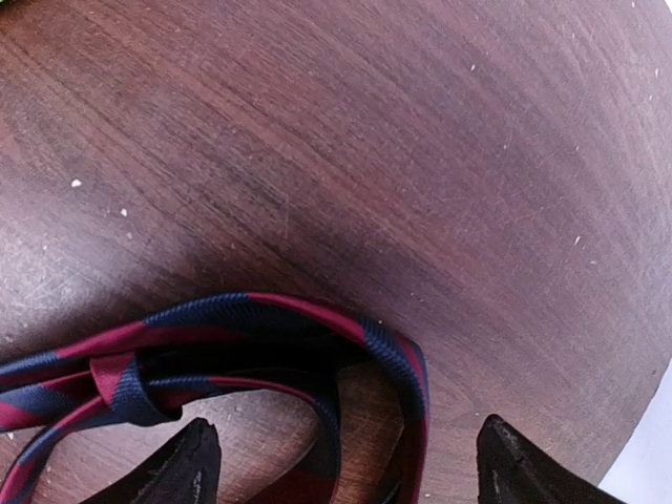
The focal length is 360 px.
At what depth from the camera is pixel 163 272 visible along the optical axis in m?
0.11

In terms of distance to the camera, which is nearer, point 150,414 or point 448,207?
point 150,414

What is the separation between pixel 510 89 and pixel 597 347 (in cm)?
17.1

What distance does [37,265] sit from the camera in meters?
0.10

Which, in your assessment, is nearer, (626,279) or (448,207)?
(448,207)

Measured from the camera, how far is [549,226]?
0.515ft

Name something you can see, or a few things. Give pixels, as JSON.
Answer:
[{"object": "tie", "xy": [263, 315]}]

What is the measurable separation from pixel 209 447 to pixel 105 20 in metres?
0.15

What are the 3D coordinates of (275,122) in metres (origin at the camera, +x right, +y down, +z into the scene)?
(-0.022, -0.043, 0.115)

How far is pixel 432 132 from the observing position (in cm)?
13.2

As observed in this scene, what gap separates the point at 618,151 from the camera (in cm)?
17.2

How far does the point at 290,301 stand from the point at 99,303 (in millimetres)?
73

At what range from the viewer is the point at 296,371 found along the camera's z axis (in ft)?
0.36

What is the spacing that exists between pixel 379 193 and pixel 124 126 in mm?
94

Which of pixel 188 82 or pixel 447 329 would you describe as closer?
pixel 188 82

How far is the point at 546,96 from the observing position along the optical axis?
0.15 metres

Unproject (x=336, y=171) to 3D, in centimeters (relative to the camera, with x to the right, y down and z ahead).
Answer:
(-0.2, -2.7, 12.3)

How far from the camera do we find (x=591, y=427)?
20.3 centimetres
